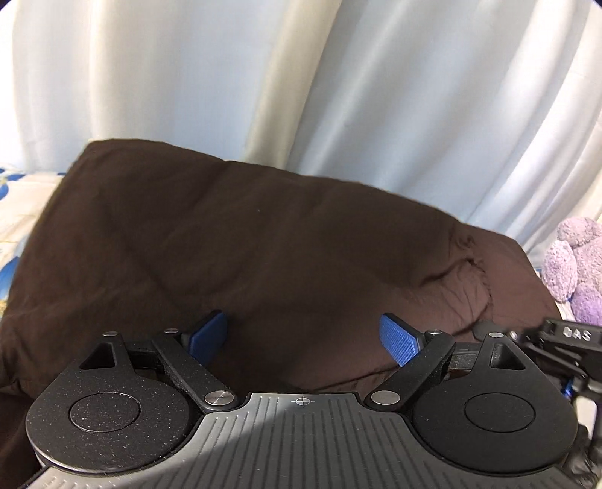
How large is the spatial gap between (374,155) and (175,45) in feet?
0.971

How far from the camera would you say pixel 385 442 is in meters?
0.046

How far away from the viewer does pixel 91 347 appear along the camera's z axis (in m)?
0.073

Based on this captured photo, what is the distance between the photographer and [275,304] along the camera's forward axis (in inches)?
6.61

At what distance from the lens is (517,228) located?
42.3 cm

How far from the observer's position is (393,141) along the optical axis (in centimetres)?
33.0

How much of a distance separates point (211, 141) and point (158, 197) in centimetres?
17.5

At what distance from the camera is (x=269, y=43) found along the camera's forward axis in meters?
0.266

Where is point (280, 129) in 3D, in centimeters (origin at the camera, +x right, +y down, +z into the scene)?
(-2.6, -15.1, 33.6)

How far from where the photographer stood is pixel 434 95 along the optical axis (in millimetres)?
282

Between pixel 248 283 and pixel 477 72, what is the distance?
0.356 m

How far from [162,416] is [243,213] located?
194mm

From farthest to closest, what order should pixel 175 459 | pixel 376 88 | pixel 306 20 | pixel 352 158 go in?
pixel 352 158 → pixel 376 88 → pixel 306 20 → pixel 175 459

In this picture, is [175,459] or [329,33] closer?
[175,459]

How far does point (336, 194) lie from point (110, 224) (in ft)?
0.687

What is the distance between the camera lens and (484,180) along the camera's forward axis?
14.27 inches

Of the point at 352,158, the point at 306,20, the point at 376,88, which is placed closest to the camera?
the point at 306,20

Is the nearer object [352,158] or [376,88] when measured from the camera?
[376,88]

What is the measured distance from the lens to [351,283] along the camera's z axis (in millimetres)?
206

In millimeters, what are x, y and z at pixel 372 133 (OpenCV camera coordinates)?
(90, -145, 327)

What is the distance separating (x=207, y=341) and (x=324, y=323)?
0.271ft

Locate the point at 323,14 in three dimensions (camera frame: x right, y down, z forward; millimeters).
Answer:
(24, -257, 230)
